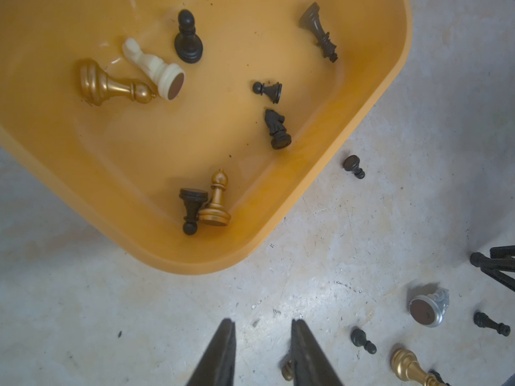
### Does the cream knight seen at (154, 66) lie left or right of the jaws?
left

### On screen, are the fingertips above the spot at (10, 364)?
yes

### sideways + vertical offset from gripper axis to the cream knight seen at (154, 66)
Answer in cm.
6.9 centimeters to the left / 9.8 centimeters up

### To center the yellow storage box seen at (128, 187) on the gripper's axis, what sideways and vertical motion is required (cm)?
9.2 centimeters to the left / 2.5 centimeters up

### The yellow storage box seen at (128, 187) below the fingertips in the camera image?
no

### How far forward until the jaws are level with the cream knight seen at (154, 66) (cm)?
10.9 centimeters

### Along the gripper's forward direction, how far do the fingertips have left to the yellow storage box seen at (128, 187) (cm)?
8.3 centimeters

